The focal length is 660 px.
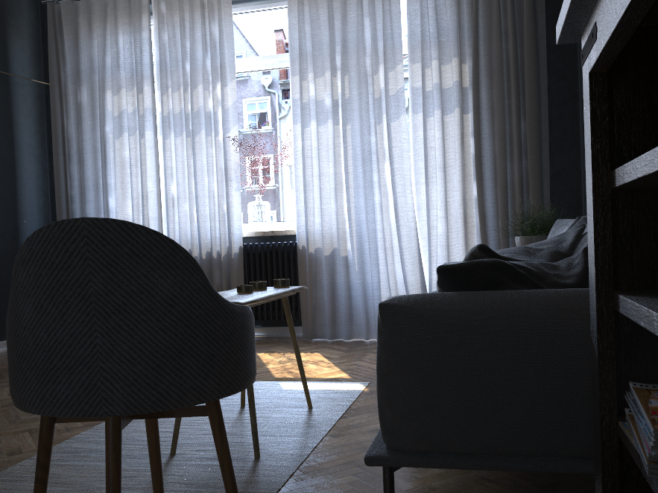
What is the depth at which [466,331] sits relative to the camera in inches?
57.7

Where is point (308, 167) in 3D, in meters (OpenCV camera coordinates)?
(-0.15, -0.58, 4.89)

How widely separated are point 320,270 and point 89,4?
113 inches

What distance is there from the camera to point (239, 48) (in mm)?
5467

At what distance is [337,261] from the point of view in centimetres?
490

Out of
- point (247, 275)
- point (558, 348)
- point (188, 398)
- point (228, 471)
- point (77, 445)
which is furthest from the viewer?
point (247, 275)

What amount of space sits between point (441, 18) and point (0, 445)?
3760 millimetres

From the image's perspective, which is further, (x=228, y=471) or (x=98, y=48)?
(x=98, y=48)

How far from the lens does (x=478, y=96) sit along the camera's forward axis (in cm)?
458

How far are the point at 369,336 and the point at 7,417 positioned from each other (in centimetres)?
252

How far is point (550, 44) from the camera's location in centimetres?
467

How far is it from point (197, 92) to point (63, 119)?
3.93 feet

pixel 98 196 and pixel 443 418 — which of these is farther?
pixel 98 196

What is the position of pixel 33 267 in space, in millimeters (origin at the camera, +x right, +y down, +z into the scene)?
(-666, 48, 1500)

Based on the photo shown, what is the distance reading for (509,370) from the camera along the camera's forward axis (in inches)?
56.7

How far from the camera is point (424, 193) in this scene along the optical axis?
4.73m

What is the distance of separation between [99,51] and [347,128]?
2151 mm

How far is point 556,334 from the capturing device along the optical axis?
56.2 inches

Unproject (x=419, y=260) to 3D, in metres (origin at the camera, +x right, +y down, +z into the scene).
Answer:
(0.65, 0.10, 4.72)

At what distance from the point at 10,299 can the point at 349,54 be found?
12.2ft

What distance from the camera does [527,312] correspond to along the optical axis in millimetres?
1468

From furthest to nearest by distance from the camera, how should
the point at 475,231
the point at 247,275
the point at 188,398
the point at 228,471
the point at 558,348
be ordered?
the point at 247,275
the point at 475,231
the point at 228,471
the point at 188,398
the point at 558,348
